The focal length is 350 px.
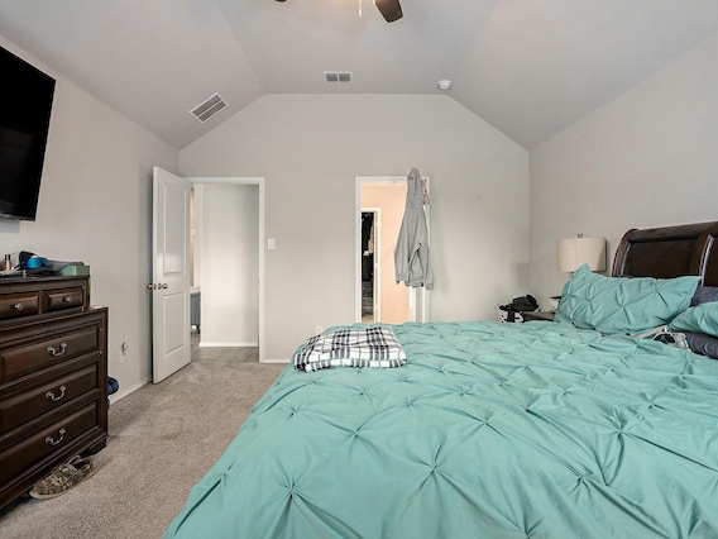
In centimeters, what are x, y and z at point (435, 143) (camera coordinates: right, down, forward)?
(91, -149, 415)

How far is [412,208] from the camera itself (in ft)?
12.5

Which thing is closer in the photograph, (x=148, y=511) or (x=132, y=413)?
(x=148, y=511)

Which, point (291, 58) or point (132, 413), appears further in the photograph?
point (291, 58)

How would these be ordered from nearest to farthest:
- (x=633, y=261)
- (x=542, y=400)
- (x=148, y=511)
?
(x=542, y=400) → (x=148, y=511) → (x=633, y=261)

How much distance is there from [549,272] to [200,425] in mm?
3616

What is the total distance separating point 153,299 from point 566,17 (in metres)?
4.11

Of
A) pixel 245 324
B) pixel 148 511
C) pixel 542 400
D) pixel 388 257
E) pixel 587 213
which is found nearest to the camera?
pixel 542 400

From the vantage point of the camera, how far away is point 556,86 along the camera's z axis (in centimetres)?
302

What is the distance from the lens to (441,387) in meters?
1.14

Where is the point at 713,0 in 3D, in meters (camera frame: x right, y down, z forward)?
(1.93, -1.46, 1.89)

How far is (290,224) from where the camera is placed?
4135mm

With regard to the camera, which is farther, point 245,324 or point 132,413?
point 245,324

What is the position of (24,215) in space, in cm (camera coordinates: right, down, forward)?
(-195, -31, 207)

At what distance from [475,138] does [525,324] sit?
105 inches

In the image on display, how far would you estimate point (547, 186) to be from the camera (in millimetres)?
3801

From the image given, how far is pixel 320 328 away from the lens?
413 cm

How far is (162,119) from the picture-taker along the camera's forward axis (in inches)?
136

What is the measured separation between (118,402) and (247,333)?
6.95 ft

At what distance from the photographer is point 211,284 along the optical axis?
16.4 ft

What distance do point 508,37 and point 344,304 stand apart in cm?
298

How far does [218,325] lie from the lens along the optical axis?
197 inches

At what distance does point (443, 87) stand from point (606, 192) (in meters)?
2.03
